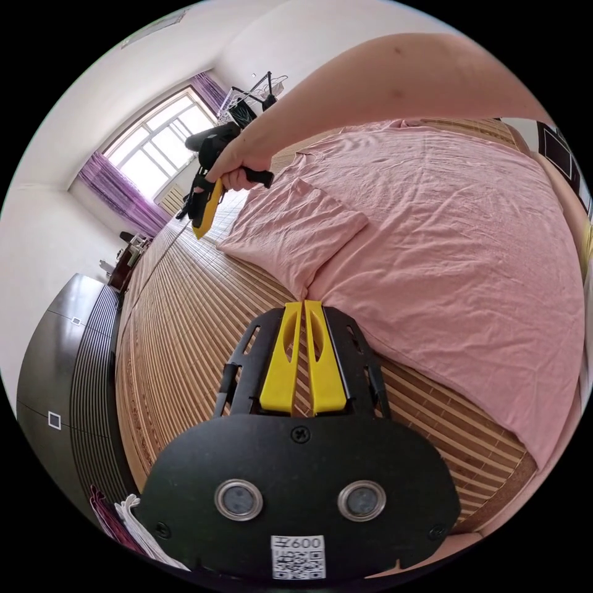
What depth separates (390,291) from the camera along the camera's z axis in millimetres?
193

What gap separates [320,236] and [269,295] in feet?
0.40

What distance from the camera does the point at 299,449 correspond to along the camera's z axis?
43 millimetres

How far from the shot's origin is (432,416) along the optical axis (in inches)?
5.00

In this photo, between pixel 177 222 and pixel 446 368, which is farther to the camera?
pixel 177 222

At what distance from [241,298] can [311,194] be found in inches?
10.28

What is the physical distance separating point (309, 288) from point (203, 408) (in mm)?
263

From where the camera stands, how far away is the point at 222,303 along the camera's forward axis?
313mm

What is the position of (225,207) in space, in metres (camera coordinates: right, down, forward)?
(-0.264, -0.336, 0.538)

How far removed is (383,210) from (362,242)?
0.08m

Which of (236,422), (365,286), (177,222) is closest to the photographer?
(236,422)

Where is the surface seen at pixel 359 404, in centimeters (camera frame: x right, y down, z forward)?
(2.4, 4.2, 6.2)

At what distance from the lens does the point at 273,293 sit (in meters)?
0.27

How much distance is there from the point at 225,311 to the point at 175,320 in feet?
0.66

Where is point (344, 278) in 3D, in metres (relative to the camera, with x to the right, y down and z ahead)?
(0.059, -0.033, 0.228)

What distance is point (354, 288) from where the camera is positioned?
0.21m

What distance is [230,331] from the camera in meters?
0.28

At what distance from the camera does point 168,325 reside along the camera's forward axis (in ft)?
1.27

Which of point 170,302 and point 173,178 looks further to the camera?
point 173,178

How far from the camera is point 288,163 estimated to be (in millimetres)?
495

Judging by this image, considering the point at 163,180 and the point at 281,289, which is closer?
the point at 281,289

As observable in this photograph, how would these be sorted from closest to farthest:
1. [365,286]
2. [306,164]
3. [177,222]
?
[365,286]
[306,164]
[177,222]

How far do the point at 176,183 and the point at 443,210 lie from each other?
16.387 feet
